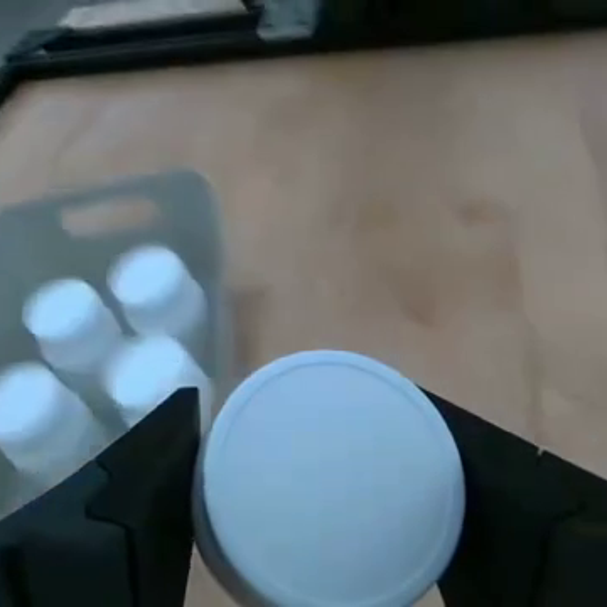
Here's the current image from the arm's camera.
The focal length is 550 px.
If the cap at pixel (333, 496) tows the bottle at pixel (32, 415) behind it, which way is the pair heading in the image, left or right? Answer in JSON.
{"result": "right"}
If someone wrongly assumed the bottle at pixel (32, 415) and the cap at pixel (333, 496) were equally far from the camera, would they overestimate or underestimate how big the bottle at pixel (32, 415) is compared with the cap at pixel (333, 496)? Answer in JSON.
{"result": "underestimate"}
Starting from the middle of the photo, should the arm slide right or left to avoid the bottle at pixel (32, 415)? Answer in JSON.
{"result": "right"}
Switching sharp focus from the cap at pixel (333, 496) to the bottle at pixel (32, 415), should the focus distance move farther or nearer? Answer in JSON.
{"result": "farther"}
